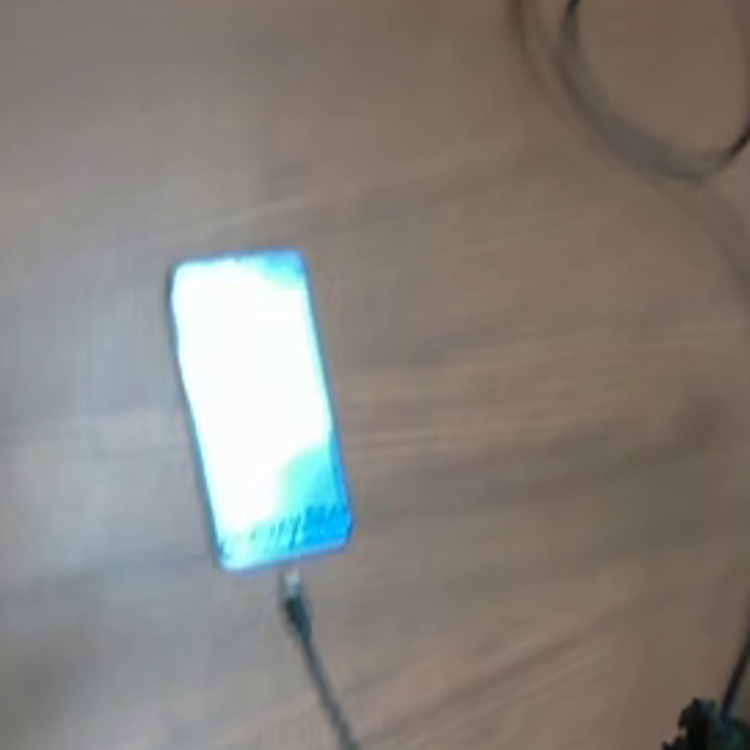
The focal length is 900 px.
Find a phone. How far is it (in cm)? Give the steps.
Pixel: (241, 296)
Edge pixels: (231, 258), (288, 562)
Size in pixels = √((288 − 231)² + (562 − 258)²) = 309 px
Actual size ≈ 16.4 cm
Distance = focal length × actual size ÷ size in pixels = 900 × 16.4 ÷ 309 = 47.8 cm
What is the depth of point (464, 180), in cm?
53.5
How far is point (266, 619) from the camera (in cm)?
47.4
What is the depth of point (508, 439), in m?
0.527
